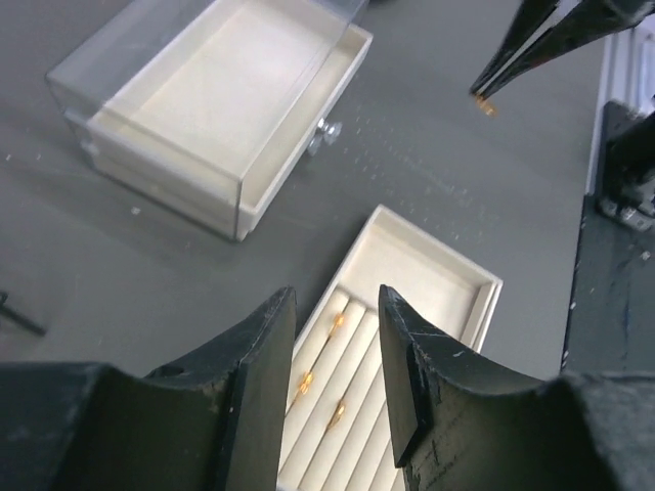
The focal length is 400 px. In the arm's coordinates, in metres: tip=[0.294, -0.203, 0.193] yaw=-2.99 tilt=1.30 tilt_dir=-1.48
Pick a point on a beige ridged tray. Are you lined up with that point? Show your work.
Beige ridged tray: pixel (335, 439)
Spot straight below the gripper: (287, 364)
Gap right in the image ~ 0.035 m
Gap up in the image ~ -0.053 m
Image right, in the arm's axes = (cos(yaw), sin(yaw)) = (cos(-2.99), sin(-2.99)) = (-0.989, -0.151)
Image up, in the arm's axes = (-sin(yaw), cos(yaw)) = (0.151, -0.989)
Move = gap right * image right + gap up * image up = 0.035 * (-0.989, -0.151) + (-0.053) * (0.151, -0.989) = (-0.043, 0.047) m
Goal = tip + move = (0.294, -0.203) + (-0.043, 0.047) = (0.251, -0.156) m
Length of the move = sqrt((-0.043)**2 + 0.047**2) = 0.064 m
Lined up (within 0.02 m)? 0.064 >= 0.02, so no
